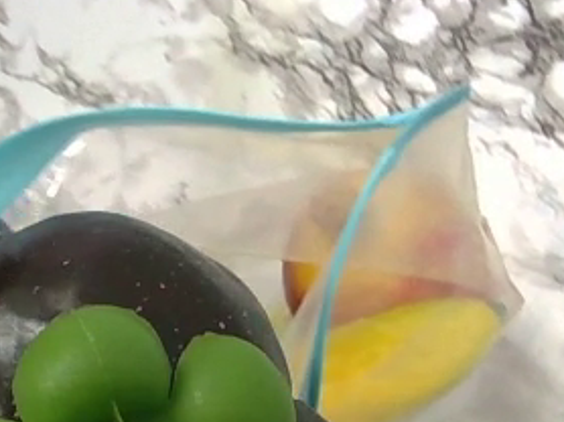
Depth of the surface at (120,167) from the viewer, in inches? 18.6 inches
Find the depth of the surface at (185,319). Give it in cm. 12.5 centimetres
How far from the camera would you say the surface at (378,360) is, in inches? 9.6 inches
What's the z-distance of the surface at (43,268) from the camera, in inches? 4.8 inches
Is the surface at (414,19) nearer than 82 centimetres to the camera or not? yes
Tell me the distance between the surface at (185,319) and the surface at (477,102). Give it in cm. 31.6 centimetres
